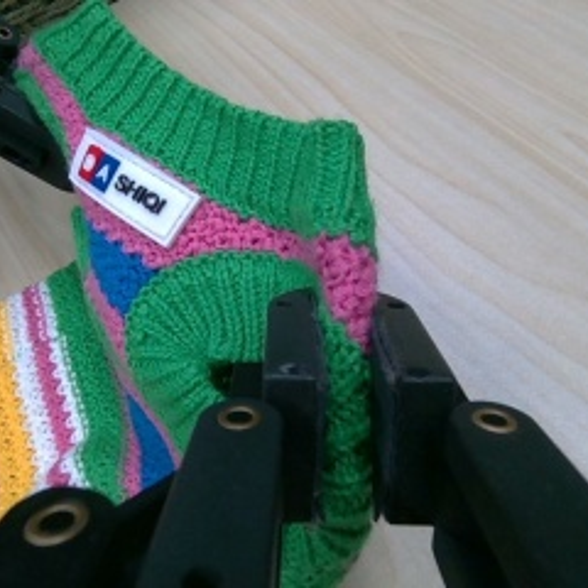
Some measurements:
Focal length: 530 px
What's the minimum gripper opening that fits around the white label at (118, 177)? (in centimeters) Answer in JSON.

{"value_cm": 1.6}

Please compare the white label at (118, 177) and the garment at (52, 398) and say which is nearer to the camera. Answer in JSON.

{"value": "white label"}

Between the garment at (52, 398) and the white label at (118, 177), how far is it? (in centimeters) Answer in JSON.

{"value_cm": 8.3}

